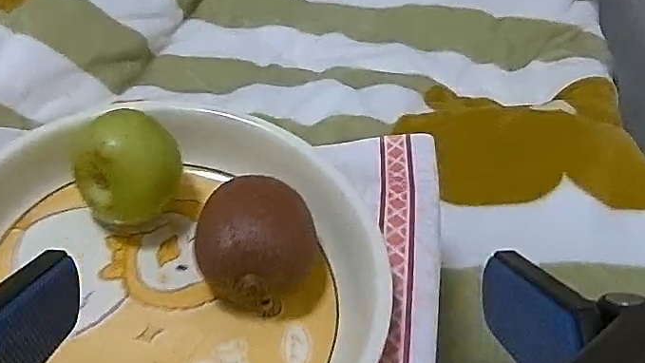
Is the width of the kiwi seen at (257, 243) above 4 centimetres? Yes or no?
Yes
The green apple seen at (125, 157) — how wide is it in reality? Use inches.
2.0 inches
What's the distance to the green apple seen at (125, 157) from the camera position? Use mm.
305 millimetres
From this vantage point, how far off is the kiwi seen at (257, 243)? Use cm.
28.6 centimetres
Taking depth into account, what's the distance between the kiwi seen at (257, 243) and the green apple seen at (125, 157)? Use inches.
2.7 inches
